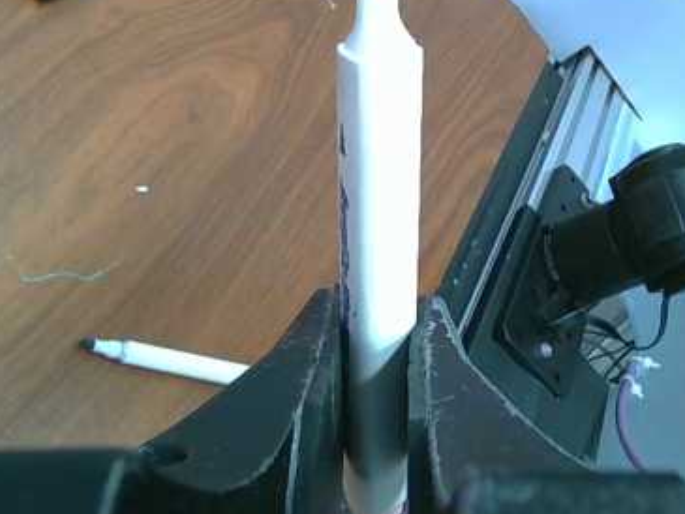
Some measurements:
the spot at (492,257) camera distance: 0.496 metres
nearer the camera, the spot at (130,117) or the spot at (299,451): the spot at (299,451)
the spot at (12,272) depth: 0.293 metres
